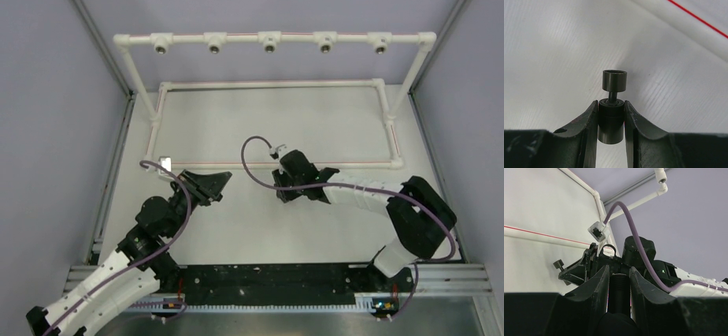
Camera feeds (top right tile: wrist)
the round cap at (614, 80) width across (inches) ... 1
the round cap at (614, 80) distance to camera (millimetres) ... 132
